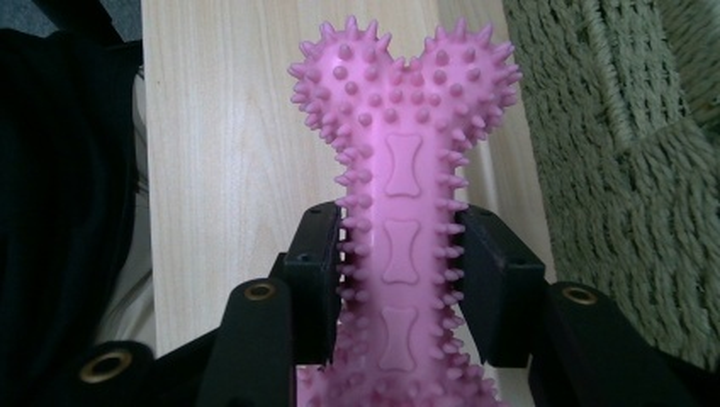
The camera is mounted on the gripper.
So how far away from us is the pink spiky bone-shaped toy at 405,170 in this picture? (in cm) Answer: 7.5
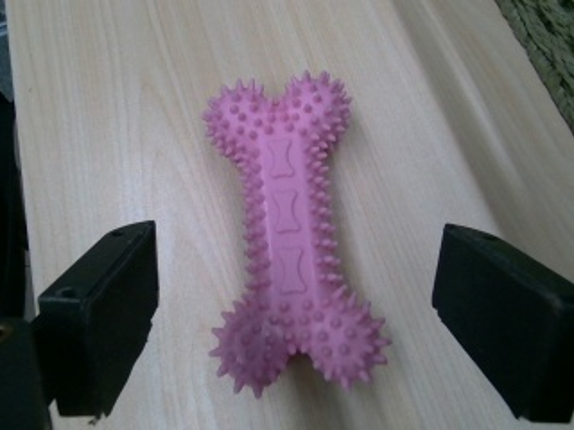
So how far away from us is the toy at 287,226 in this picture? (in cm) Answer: 13.5
